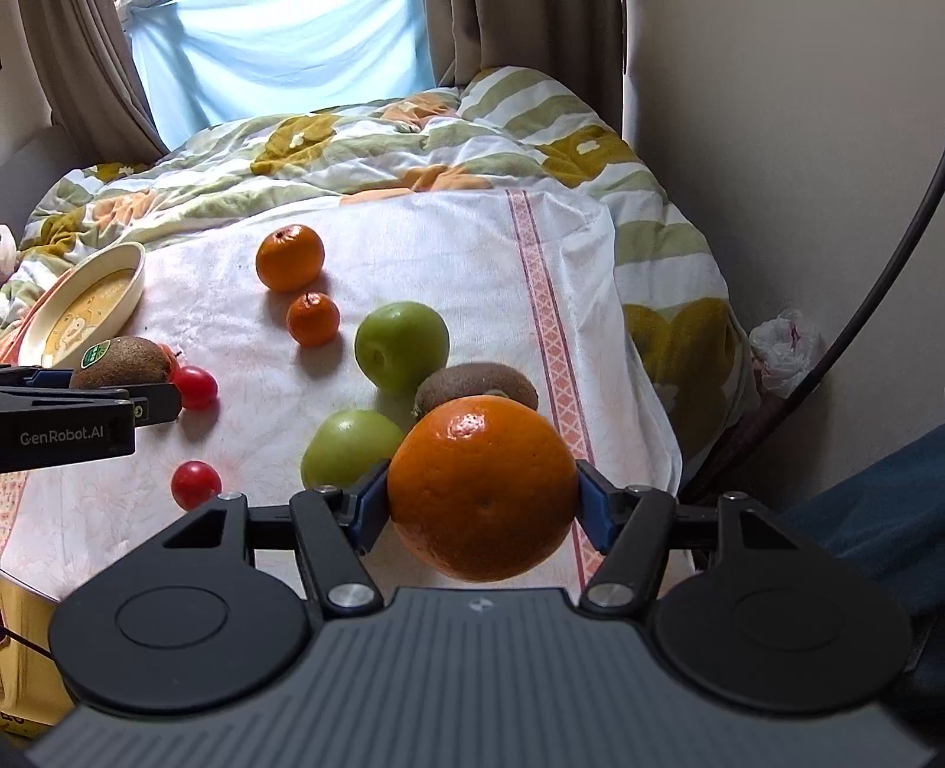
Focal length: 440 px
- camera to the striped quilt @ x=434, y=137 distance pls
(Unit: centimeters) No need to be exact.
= 85
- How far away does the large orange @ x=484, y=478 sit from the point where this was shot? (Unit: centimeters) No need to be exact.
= 11
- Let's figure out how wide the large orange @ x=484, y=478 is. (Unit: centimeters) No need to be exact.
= 5
